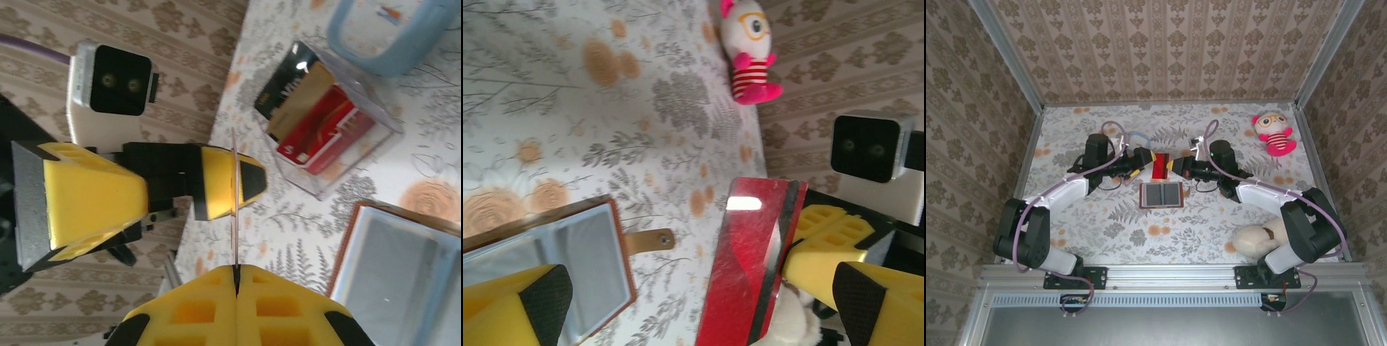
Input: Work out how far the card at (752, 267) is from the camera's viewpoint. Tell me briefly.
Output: About 12.2 cm from the camera.
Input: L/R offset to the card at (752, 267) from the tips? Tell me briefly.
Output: 2.3 cm to the right or so.
